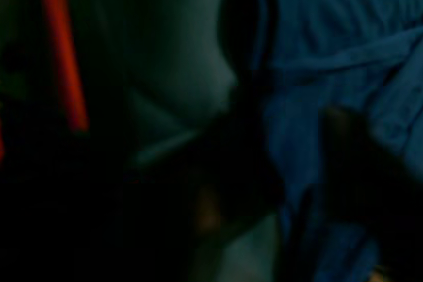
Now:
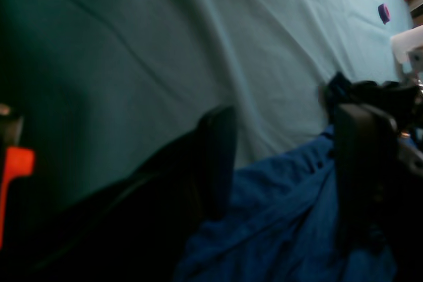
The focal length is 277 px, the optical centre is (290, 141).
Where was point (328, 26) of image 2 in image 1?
out of view
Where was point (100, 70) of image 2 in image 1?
out of view
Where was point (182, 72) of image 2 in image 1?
out of view
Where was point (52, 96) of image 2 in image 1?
out of view
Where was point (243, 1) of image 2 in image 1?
out of view
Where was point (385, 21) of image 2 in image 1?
out of view
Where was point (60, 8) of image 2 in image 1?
out of view
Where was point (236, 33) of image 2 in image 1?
out of view
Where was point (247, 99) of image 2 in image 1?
out of view
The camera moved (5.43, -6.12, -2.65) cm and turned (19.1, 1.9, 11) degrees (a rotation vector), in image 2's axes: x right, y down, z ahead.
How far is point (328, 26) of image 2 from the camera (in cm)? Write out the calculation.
Same point in image 1: out of view, so can't triangulate
Estimated depth ≈ 42.9 cm
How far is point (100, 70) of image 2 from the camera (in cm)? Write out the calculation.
Same point in image 1: out of view, so can't triangulate
Estimated depth ≈ 14.9 cm
